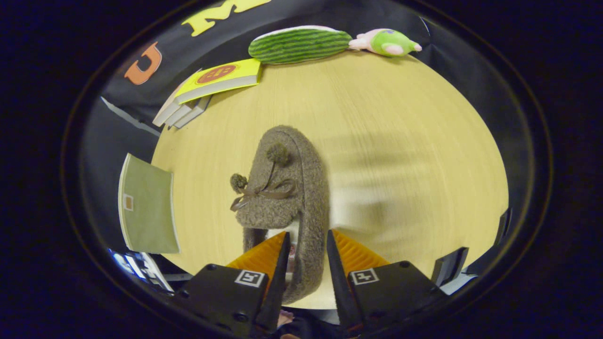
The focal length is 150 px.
Looking at this photo, what's the depth of the worktop at (400,117)? Reply in plain English. The depth is 8.0 inches.
Camera-to-fuzzy brown shoe at (282,188) range? Reply in plain English. That's 5.6 inches.
Is pixel (330,170) nearer to the point the photo was taken from than pixel (221,87)? Reply YES or NO. YES
Which sits further from the lens, pixel (340,258) or pixel (222,220)? Reply in plain English. Pixel (222,220) is further away.
